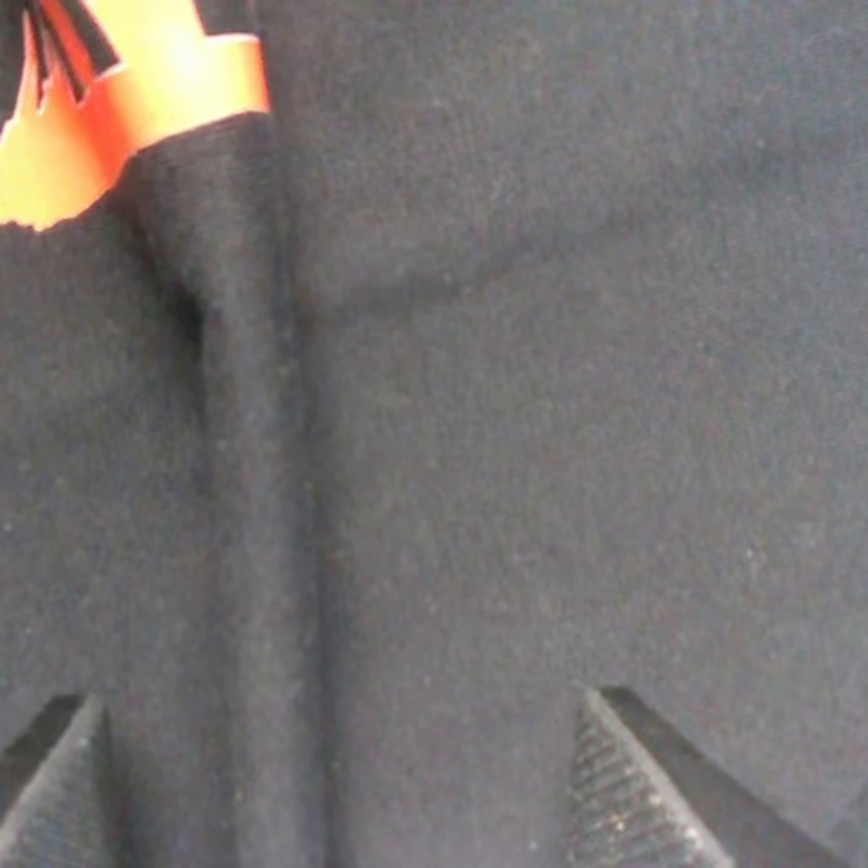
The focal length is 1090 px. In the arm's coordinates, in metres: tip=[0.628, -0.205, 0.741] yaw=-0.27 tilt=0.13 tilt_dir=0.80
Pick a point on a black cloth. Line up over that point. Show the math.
Black cloth: at (592, 226)
Where the gripper would land: (333, 635)
Gap right in the image ≈ 0.032 m
Gap up in the image ≈ 0.050 m
Image right, in the arm's axes = (cos(yaw), sin(yaw)) = (cos(-0.27), sin(-0.27)) = (0.964, -0.267)
Image up, in the arm's axes = (-sin(yaw), cos(yaw)) = (0.267, 0.964)
Move = gap right × image right + gap up × image up = 0.032 × (0.964, -0.267) + 0.050 × (0.267, 0.964) = (0.044, 0.040) m
Goal = tip + move = (0.628, -0.205) + (0.044, 0.040) = (0.672, -0.165) m
Length of the move = √(0.044² + 0.040²) = 0.059 m
Lined up before the move (within 0.02 m)? 0.059 ≥ 0.02, so no
